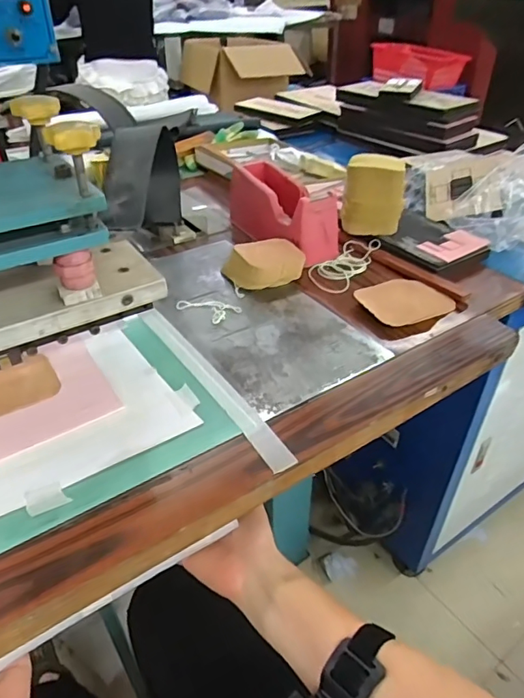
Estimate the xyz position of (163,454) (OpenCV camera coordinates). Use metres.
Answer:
(-0.084, 0.091, 0.434)

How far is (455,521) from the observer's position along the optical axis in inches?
41.14

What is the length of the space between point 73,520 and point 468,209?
68.3cm

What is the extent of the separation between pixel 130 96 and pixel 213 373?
2.026 meters

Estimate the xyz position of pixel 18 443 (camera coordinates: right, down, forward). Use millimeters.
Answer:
(-213, 83, 441)

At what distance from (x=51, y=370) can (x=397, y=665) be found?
404 mm

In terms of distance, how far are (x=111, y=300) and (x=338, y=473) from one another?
2.598 feet

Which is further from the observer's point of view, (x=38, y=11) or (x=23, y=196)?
(x=38, y=11)

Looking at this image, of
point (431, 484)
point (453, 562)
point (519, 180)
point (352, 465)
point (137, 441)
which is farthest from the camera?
point (453, 562)

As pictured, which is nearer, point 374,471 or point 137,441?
point 137,441

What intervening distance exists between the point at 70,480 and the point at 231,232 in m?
0.516

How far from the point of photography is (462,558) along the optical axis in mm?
1239

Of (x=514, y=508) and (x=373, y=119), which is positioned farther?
(x=514, y=508)

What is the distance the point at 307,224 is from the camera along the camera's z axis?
2.198 ft

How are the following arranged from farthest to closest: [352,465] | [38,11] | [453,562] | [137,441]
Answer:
[453,562]
[352,465]
[38,11]
[137,441]

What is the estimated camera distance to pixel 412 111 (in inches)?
39.96

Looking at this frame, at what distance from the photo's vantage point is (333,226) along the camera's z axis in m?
0.689

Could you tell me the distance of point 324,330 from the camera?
0.583 metres

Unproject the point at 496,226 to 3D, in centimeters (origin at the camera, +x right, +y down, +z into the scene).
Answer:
(32.0, -16.7, 68.6)

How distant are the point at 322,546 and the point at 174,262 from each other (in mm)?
794

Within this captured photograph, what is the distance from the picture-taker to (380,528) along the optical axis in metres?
1.074

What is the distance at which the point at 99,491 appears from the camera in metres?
0.402

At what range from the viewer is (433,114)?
97.9 centimetres
